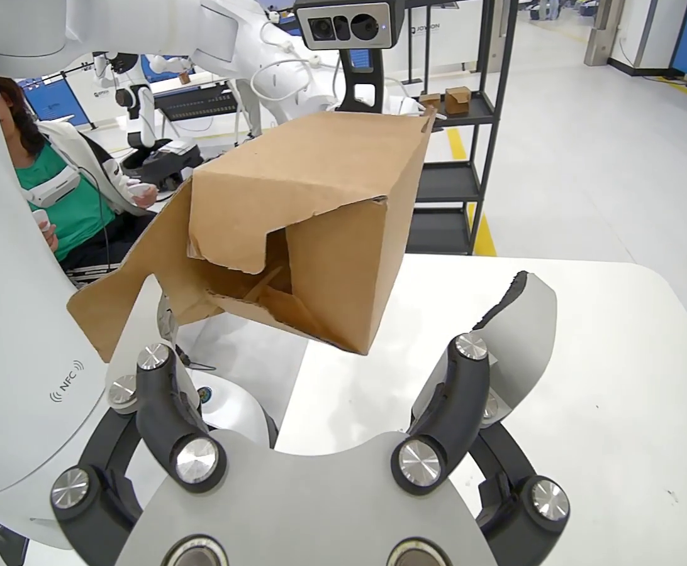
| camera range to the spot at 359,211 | 10.7 cm |
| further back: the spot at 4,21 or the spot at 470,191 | the spot at 470,191 |
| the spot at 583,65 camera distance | 339.3 cm |
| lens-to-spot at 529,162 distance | 211.6 cm |
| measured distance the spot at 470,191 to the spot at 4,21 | 124.3 cm |
